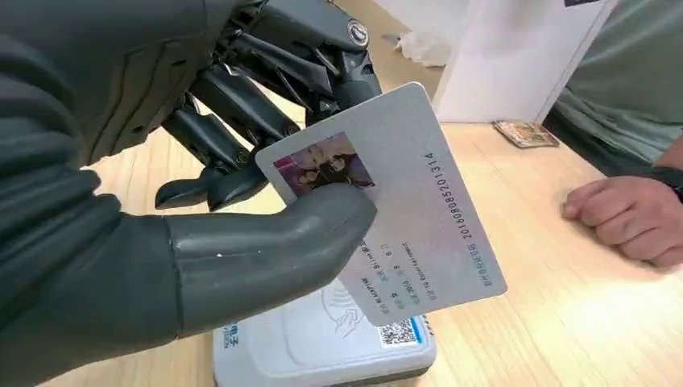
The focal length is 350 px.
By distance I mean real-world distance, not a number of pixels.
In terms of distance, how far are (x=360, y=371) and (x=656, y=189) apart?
35.2cm

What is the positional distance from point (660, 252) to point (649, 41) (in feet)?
1.17

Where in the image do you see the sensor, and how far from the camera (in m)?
[322,351], 0.189 m

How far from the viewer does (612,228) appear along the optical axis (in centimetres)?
33.6

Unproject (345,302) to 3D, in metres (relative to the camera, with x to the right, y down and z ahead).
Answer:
(0.003, 0.065, 0.212)

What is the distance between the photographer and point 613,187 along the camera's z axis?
35.5 centimetres

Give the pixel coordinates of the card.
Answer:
[403,233]

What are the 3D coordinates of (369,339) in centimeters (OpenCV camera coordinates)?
(1.6, 8.1, 19.7)

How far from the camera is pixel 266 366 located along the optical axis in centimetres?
17.8

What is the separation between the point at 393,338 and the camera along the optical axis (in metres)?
0.20

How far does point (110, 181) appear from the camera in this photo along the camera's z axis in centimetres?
28.5

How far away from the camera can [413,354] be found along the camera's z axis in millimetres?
192

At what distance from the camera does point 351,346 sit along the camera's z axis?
0.633 feet

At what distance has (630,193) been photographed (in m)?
0.34
